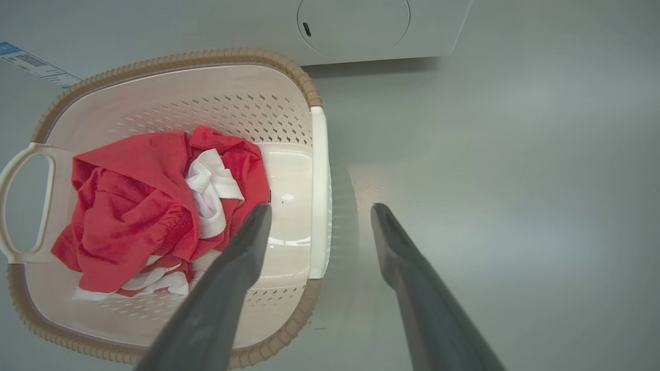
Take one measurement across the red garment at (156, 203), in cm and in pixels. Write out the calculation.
Actual size ≈ 13.6 cm
Edge pixels: (132, 136), (178, 263)
Size in pixels = √((178 − 132)² + (263 − 136)²) = 135 px
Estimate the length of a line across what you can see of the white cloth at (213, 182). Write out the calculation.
Actual size ≈ 8.6 cm
Edge pixels: (206, 151), (224, 229)
Size in pixels = √((224 − 206)² + (229 − 151)²) = 80 px
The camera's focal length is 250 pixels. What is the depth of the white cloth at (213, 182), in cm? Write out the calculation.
Distance from the camera = focal length × actual size / size in pixels = 250 × 8.6 / 80 = 26.9 cm
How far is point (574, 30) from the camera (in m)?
0.287
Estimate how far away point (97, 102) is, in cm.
24.4
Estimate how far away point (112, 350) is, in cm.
18.2
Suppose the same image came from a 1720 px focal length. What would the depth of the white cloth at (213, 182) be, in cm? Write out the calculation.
Distance from the camera = focal length × actual size / size in pixels = 1720 × 8.6 / 80 = 184.9 cm
